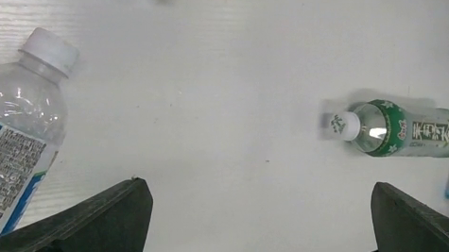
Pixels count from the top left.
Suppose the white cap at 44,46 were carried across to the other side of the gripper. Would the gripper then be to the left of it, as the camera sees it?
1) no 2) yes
2) yes
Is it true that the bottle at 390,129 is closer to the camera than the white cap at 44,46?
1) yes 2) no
2) no
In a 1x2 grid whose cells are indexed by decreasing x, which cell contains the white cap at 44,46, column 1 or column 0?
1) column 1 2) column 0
1) column 1
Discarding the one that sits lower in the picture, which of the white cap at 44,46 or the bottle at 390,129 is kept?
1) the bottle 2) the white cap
2) the white cap
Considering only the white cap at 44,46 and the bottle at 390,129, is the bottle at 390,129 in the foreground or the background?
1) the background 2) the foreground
1) the background
